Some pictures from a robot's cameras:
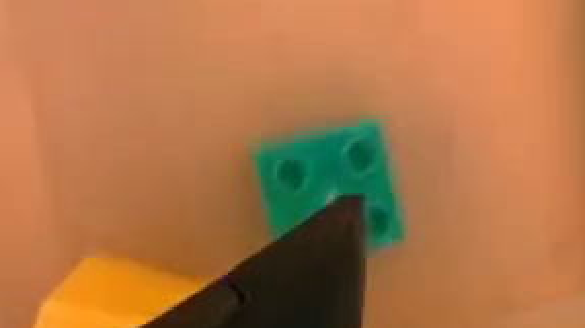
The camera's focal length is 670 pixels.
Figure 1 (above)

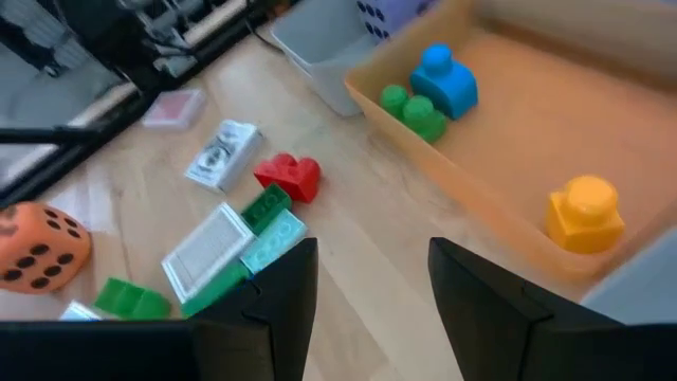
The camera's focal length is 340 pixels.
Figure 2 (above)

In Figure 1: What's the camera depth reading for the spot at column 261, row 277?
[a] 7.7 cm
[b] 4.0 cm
[a]
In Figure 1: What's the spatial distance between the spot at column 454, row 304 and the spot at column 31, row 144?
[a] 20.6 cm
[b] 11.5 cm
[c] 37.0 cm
[b]
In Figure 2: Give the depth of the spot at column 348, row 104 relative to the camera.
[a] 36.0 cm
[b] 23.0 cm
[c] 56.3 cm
[a]
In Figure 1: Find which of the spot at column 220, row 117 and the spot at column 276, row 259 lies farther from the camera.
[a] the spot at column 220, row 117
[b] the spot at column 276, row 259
[a]
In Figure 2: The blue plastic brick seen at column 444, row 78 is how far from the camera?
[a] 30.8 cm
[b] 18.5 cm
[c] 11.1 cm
[a]
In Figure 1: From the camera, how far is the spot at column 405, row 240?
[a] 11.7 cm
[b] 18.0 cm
[b]
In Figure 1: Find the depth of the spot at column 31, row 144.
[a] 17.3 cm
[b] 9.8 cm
[a]
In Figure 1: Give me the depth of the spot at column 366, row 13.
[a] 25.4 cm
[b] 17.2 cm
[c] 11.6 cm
[b]
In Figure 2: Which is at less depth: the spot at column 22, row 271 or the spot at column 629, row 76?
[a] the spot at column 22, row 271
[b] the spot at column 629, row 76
[b]
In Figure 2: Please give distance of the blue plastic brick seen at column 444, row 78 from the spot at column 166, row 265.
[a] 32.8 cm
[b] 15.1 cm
[a]
